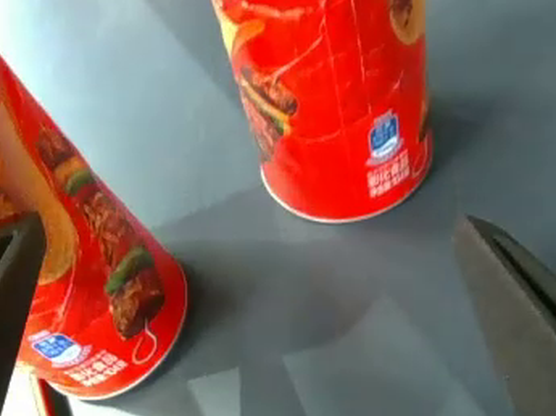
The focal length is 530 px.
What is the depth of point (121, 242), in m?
0.161
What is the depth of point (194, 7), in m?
0.313
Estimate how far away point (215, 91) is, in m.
0.266
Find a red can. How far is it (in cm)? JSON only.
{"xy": [323, 18], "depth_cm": 12.5}
